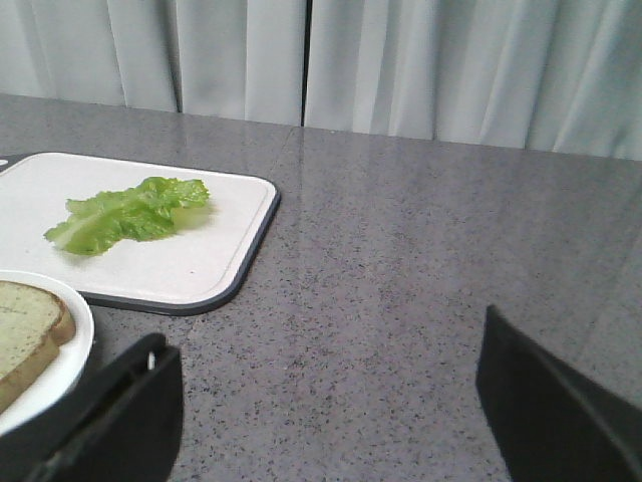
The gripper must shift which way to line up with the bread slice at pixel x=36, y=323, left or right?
left
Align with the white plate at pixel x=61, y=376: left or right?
left
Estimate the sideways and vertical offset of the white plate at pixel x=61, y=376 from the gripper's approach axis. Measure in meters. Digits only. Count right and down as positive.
-0.167, 0.127
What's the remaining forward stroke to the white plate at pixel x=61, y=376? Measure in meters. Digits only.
0.165
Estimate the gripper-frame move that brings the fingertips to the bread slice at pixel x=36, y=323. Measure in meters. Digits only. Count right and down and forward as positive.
-0.192, 0.105, 0.190
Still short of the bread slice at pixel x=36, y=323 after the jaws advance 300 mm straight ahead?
no
